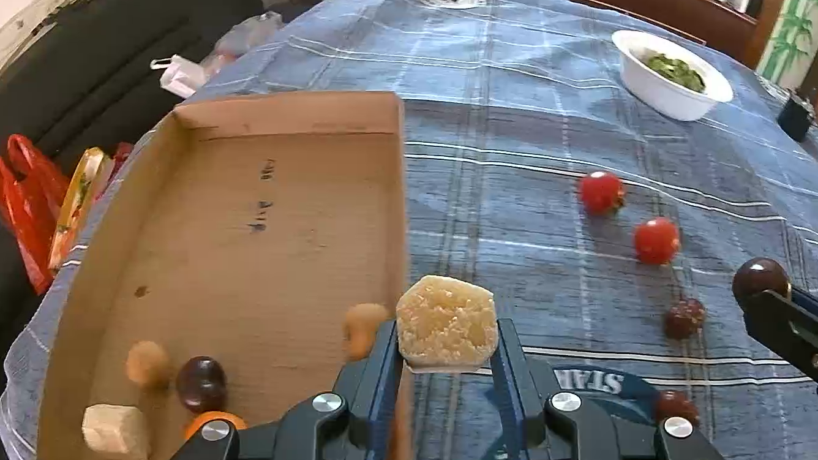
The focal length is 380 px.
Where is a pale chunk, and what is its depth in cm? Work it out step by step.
Location: (444, 316)
Opposite edges: (397, 322), (495, 322)
Size in pixels = 495 - 397 = 98 px
Physical size ≈ 2.9 cm
Distance = focal length × physical size / size in pixels = 380 × 2.9 / 98 = 11.2 cm
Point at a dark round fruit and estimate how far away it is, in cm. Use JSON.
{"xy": [199, 383], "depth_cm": 14.2}
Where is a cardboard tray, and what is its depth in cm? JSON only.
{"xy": [257, 217], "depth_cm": 23.1}
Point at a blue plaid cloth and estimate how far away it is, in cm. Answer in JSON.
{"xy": [516, 98], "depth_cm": 33.4}
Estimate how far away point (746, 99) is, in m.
0.414
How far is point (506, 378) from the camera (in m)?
0.090
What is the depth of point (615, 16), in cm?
50.3
